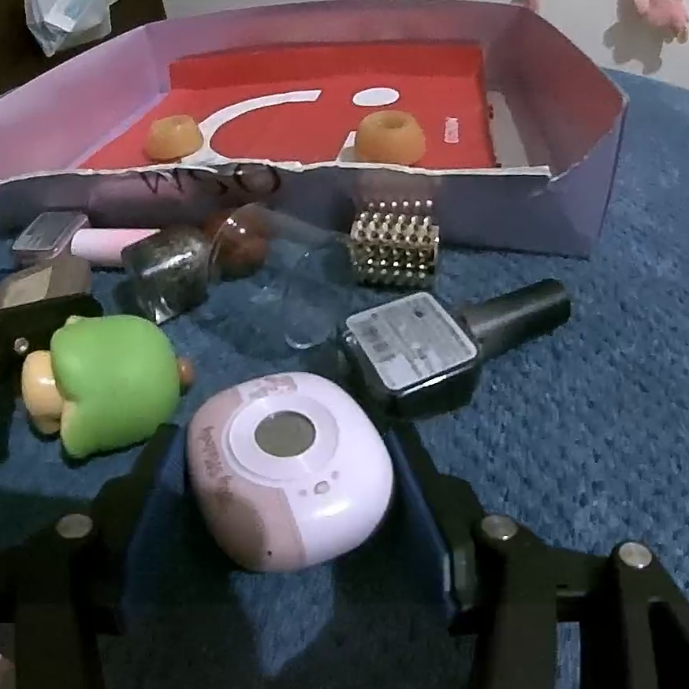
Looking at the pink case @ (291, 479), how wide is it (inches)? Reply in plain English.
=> The physical width of the pink case @ (291, 479) comes out to 1.7 in.
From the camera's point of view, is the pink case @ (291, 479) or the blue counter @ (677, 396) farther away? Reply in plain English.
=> Measured from the camera, the farther of the blue counter @ (677, 396) and the pink case @ (291, 479) is the blue counter.
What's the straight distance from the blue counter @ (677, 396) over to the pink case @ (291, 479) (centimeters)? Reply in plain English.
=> The blue counter @ (677, 396) and the pink case @ (291, 479) are 12.7 cm apart.
